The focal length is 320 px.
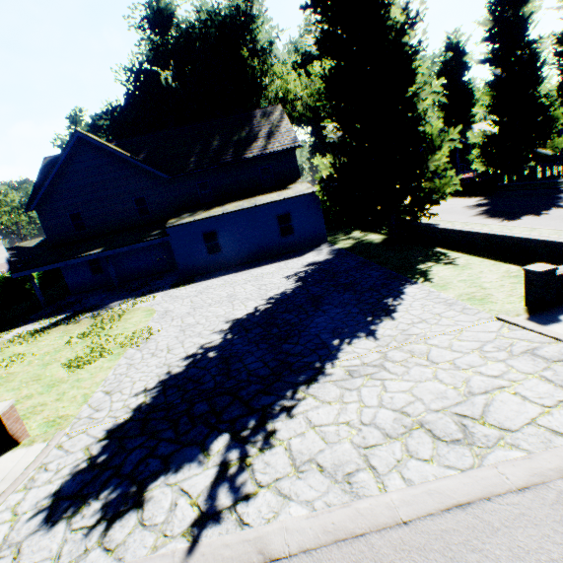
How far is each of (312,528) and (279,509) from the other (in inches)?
19.2

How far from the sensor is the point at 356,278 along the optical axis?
1248 centimetres

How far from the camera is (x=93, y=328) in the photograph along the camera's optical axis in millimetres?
13754

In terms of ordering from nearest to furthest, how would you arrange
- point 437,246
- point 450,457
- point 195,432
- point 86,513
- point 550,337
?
point 450,457
point 86,513
point 195,432
point 550,337
point 437,246

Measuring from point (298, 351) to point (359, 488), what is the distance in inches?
158

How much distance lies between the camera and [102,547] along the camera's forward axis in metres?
3.96

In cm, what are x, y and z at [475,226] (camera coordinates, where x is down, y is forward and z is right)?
(-272, 1591, 960)

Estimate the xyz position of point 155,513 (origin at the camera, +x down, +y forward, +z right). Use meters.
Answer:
(3.20, 4.27, -1.75)

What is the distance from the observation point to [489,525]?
3.34 metres

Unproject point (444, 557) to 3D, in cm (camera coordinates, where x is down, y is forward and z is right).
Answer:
(276, 315, 162)

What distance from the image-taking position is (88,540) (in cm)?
409

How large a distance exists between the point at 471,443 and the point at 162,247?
2471 centimetres

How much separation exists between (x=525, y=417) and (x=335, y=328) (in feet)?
15.1

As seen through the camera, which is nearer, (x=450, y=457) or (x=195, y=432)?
(x=450, y=457)

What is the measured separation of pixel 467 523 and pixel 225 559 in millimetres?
2705

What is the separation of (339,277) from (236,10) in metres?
32.8

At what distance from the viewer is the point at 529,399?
4.80 m

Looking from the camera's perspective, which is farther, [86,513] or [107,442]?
[107,442]

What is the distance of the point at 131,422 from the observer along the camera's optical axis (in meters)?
6.49

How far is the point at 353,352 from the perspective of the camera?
7.27 m

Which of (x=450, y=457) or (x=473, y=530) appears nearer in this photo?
(x=473, y=530)

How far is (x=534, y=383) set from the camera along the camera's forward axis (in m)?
5.10

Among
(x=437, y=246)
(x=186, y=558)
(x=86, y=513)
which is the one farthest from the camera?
(x=437, y=246)
